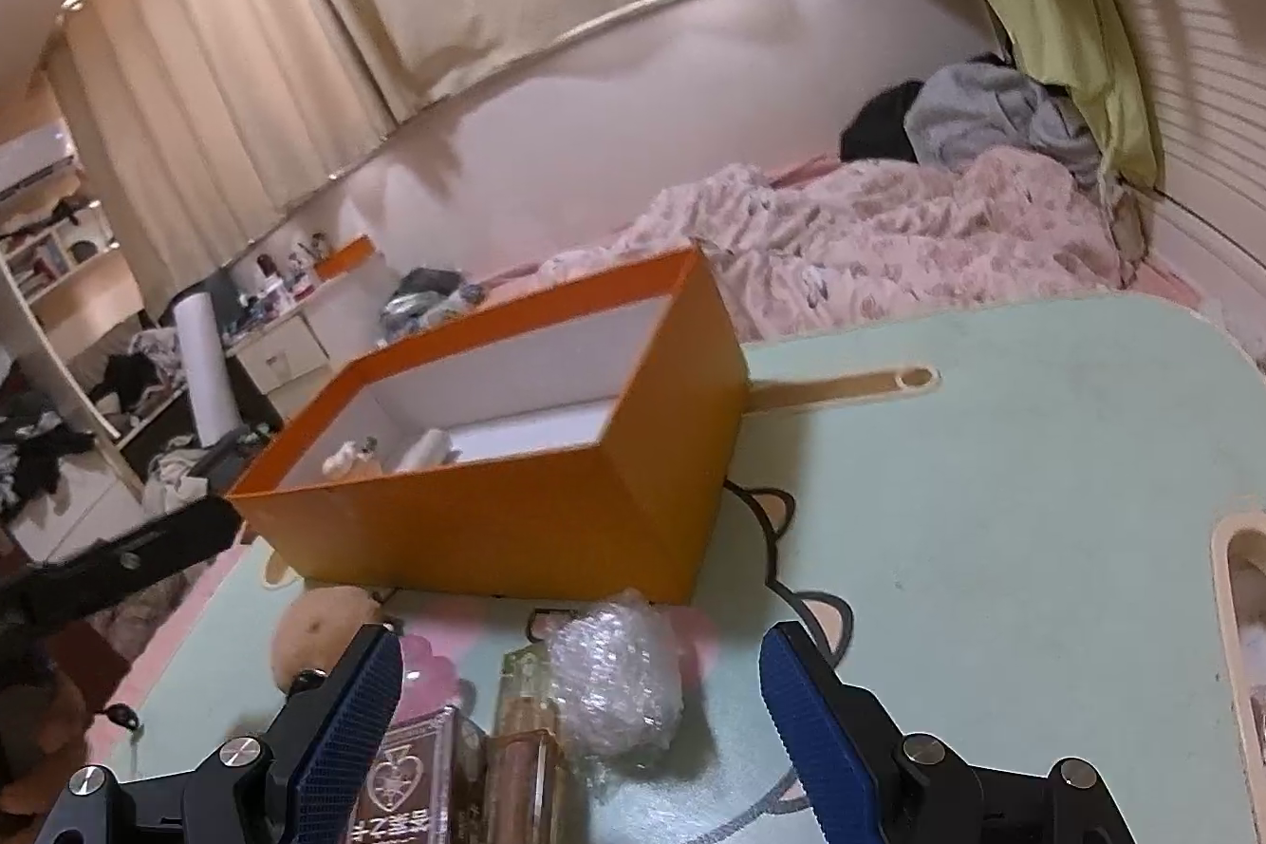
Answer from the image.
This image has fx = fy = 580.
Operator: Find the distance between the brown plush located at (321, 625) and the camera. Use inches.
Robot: Approximately 8.3 inches
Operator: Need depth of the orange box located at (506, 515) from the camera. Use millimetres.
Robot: Approximately 177 millimetres
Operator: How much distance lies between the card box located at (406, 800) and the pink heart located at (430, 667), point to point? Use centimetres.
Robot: Approximately 7.2 centimetres
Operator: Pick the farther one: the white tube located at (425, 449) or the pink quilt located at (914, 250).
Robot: The pink quilt
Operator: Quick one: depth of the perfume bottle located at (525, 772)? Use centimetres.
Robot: Approximately 13.6 centimetres
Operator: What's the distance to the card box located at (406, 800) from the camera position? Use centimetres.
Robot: Approximately 13.9 centimetres
